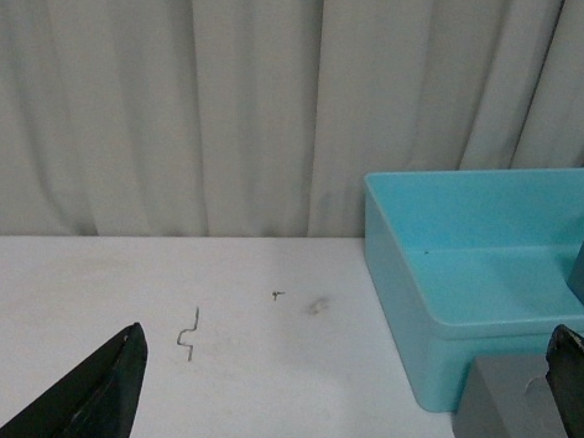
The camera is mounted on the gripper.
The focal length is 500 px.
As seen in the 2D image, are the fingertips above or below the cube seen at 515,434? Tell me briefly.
In the 2D image, the fingertips are above the cube seen at 515,434.
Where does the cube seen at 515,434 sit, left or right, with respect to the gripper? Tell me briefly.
It's right for the cube seen at 515,434.
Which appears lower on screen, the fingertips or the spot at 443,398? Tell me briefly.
In the frame, the spot at 443,398 appears lower than the fingertips.
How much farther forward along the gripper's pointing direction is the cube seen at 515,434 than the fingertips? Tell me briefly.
Something like 109 millimeters.
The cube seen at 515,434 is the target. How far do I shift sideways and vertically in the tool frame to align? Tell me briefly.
Move 121 millimeters to the right and 178 millimeters down.
